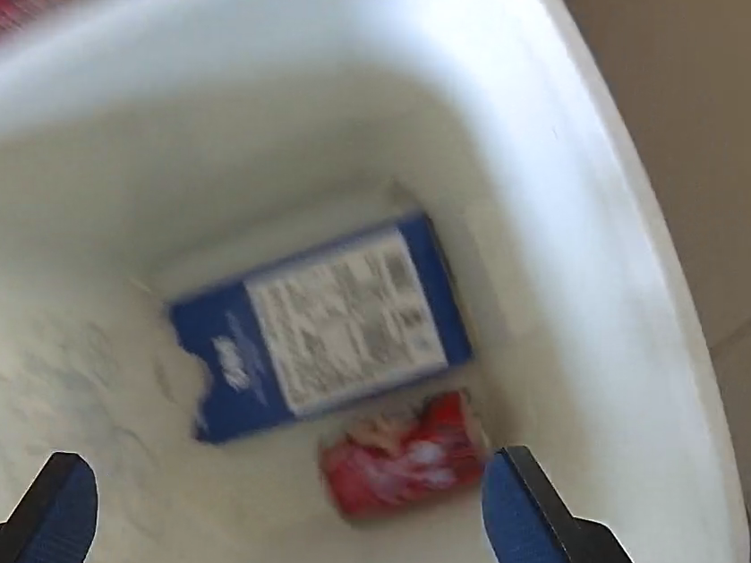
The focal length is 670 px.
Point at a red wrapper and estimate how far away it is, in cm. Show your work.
Location: (402, 453)
Opposite edges: (324, 486), (479, 433)
Span in the image = sqrt((479 - 324)^2 + (486 - 433)^2) = 164 px
Real span: about 8.9 cm
Depth = focal length * real span / span in the image = 670 * 8.9 / 164 = 36.4 cm
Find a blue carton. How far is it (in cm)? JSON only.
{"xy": [329, 327], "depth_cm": 37.9}
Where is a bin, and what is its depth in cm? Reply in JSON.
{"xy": [606, 174], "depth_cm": 14.2}
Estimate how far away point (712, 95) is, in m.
0.39
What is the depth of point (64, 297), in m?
0.31
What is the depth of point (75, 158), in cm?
20.8
